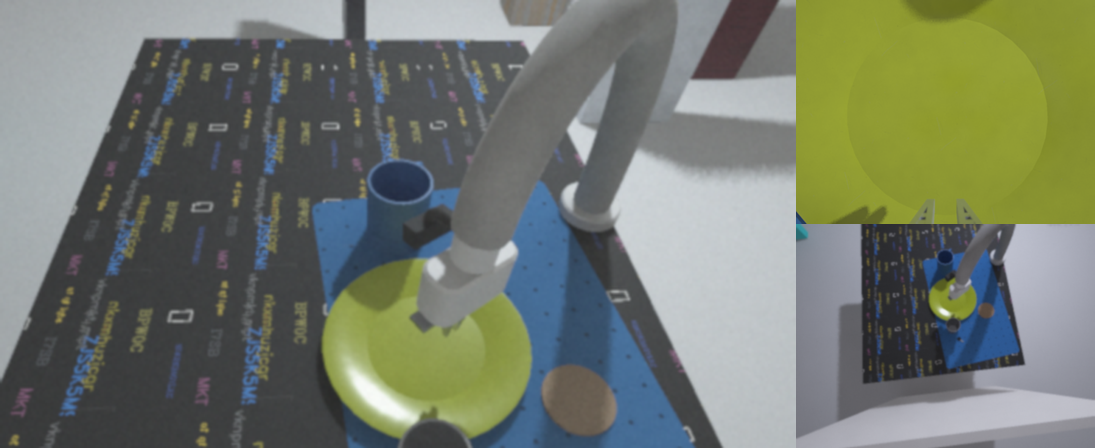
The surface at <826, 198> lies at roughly 0.171 meters from the camera.
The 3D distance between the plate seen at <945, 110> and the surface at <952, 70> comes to 0.029 meters.
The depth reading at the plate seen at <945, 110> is 0.168 meters.
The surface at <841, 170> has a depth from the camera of 0.172 meters.
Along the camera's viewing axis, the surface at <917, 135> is 0.171 meters out.
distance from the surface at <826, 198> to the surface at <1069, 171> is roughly 0.176 meters
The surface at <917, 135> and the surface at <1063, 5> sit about 0.129 meters from each other.
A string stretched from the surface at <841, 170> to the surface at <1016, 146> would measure 0.130 meters.
